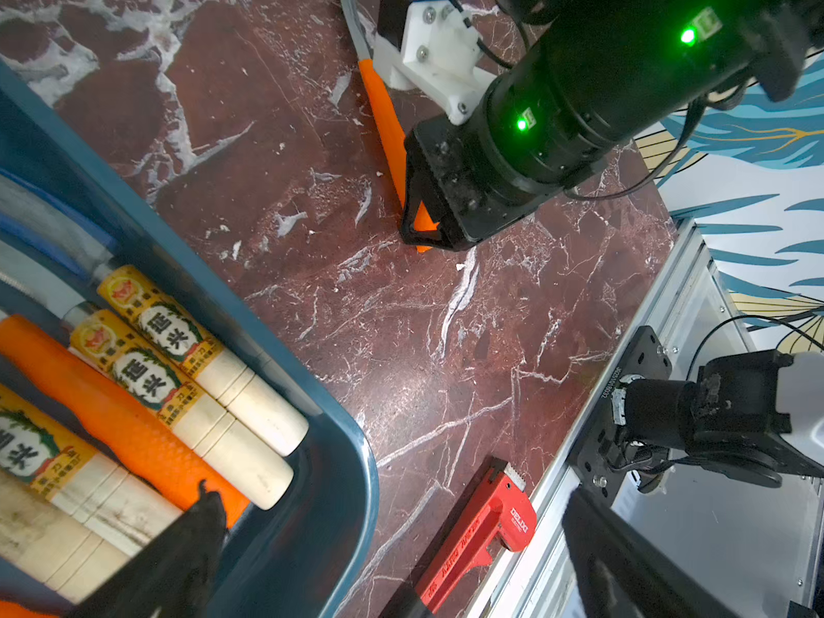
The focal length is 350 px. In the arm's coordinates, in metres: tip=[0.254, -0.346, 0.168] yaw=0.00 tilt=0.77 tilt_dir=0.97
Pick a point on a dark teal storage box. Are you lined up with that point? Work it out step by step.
Dark teal storage box: at (295, 552)
Spot straight below the gripper: (294, 430)
Offset right in the picture ≈ 0.001 m
Offset up in the picture ≈ -0.060 m
Picture right, in the arm's axes = (cos(yaw), sin(yaw)) = (cos(0.00), sin(0.00)) = (1.000, 0.000)
Picture up, in the arm's axes = (-sin(yaw), cos(yaw)) = (0.000, 1.000)
Move = offset right * picture right + offset up * picture up = 0.001 * (1.000, 0.000) + (-0.060) * (0.000, 1.000) = (0.001, -0.060) m
Goal = tip + move = (0.254, -0.346) + (0.001, -0.060) = (0.255, -0.406) m
Distance to move = sqrt(0.001^2 + (-0.060)^2) = 0.060 m
Lined up (within 0.02 m)? 0.060 >= 0.02, so no
